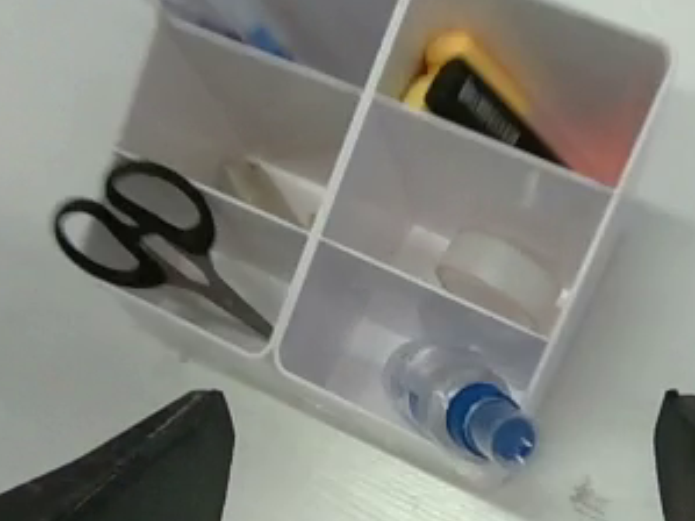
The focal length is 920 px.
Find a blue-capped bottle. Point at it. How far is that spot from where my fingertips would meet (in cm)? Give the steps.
Where the fingertips would meet: at (438, 413), depth ≈ 14.9 cm
Blue-capped bottle: at (496, 438), depth ≈ 28.5 cm
Forward = object depth − fingertip depth = 28.5 − 14.9 = 13.6 cm
Right of the fingertips ≈ 1.8 cm
Down from the fingertips ≈ 2.7 cm
Distance = √(forward² + right² + down²) = √(13.6² + 1.8² + 2.7²) = 14.0 cm
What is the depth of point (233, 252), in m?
0.42
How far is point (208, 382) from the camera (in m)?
0.42
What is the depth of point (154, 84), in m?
0.37
